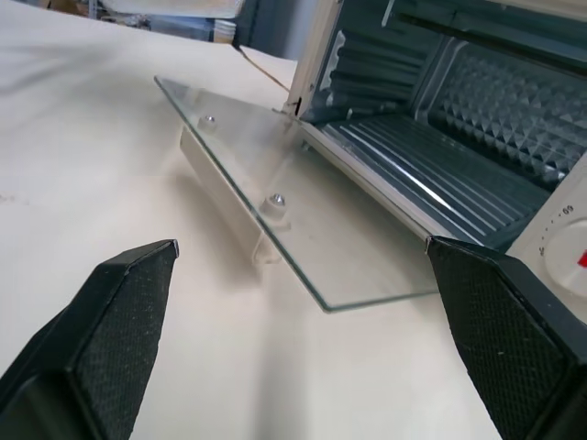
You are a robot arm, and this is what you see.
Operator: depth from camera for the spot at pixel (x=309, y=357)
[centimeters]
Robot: Close to 18.1 centimeters.
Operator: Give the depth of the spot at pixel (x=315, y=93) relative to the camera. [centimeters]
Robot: 37.8 centimeters from the camera.
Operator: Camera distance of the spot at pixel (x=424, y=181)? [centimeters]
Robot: 32.5 centimeters from the camera.
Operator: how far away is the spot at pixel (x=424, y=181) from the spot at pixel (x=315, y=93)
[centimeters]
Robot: roughly 14.5 centimeters
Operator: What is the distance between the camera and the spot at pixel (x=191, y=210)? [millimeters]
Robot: I'd estimate 261 millimeters.
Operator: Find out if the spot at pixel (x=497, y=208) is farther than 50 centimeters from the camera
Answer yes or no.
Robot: No
